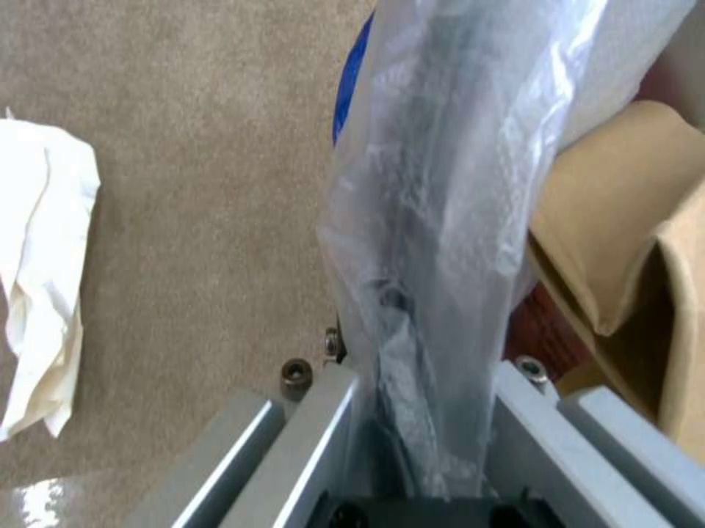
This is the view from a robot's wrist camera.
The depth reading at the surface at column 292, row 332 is 40 centimetres.
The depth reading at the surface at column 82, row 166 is 35 centimetres.
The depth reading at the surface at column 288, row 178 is 43 centimetres.
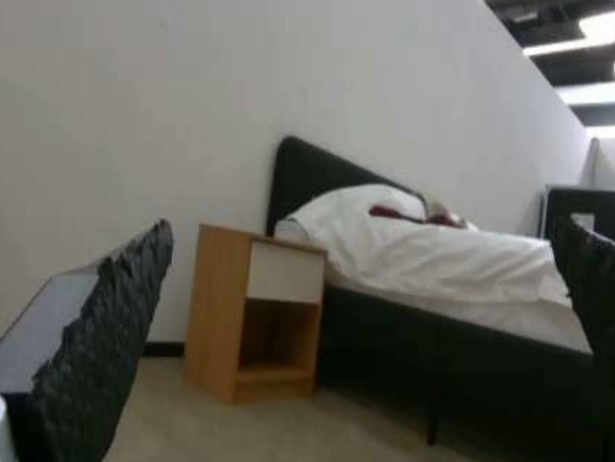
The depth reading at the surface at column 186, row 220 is 187 centimetres.
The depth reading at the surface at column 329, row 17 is 227 centimetres.
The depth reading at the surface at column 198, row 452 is 111 centimetres.
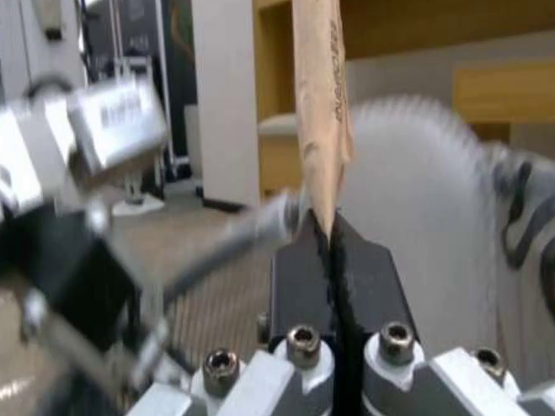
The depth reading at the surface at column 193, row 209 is 236 centimetres.
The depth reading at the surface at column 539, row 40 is 108 centimetres.
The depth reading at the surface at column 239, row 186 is 217 centimetres.
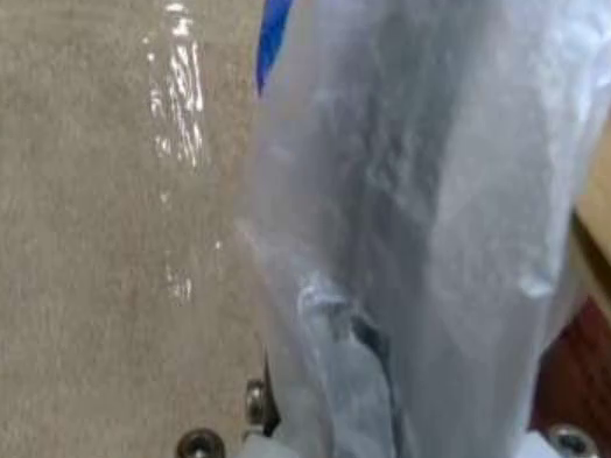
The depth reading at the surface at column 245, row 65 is 49 centimetres.
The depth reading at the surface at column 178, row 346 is 40 centimetres.
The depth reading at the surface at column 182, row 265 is 42 centimetres.
